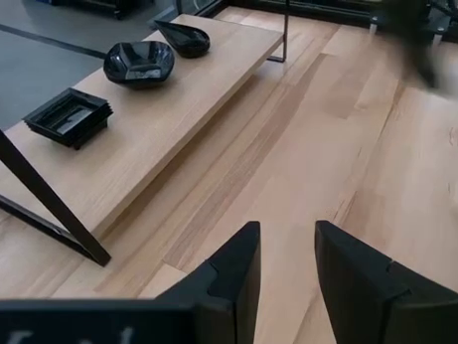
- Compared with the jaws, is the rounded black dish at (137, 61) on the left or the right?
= left
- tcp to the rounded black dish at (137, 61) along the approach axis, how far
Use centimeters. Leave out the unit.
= 33.1
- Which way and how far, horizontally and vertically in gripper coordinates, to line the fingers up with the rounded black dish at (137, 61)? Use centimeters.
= 16.6 to the left and 6.1 up
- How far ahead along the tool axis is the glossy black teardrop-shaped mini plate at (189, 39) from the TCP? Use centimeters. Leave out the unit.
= 38.7
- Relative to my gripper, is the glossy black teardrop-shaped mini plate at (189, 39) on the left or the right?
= left
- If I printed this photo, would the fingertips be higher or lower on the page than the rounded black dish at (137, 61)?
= lower
